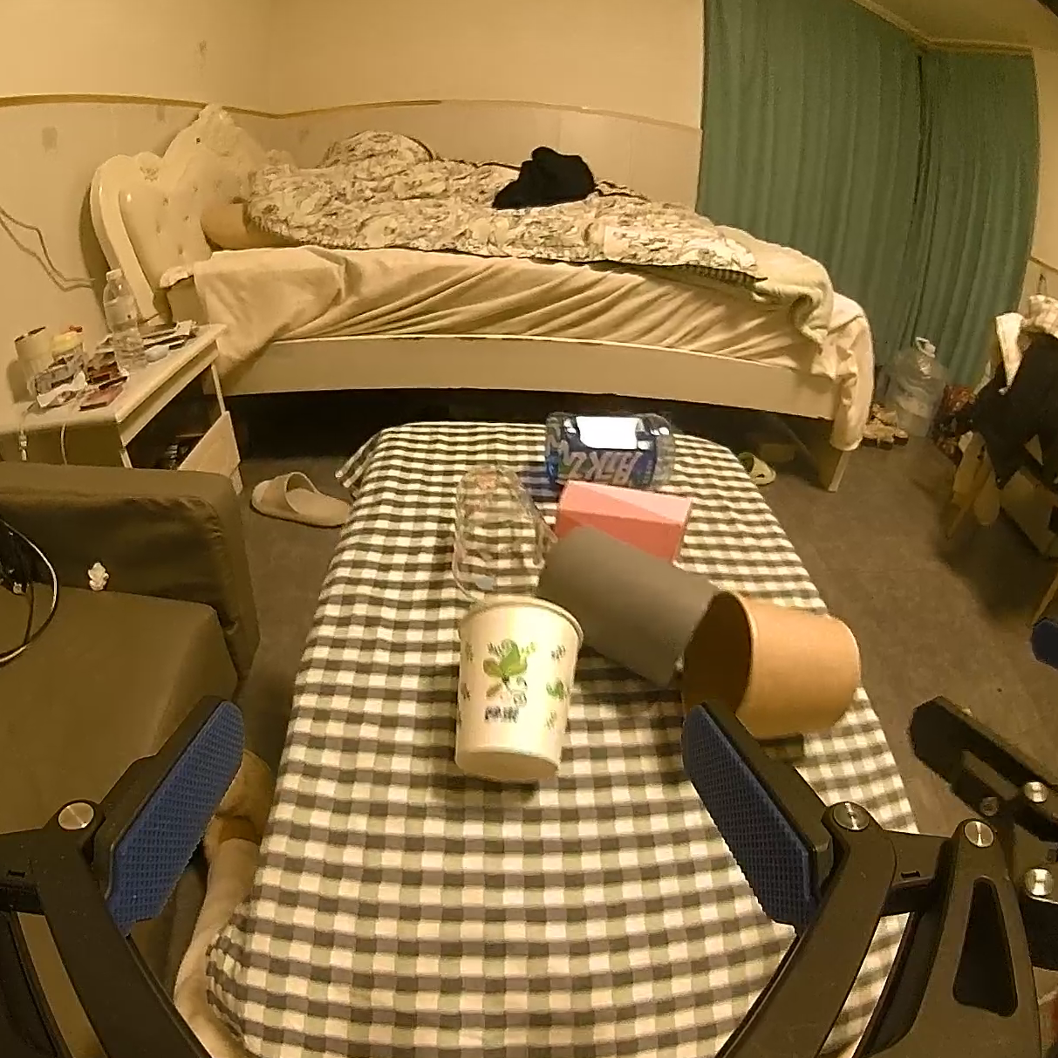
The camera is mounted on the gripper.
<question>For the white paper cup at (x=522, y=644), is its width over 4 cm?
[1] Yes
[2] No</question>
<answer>1</answer>
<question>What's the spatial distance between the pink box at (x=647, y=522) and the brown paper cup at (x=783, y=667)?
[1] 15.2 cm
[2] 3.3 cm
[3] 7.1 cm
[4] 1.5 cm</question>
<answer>1</answer>
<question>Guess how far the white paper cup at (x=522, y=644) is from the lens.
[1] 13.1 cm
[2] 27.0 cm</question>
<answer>2</answer>
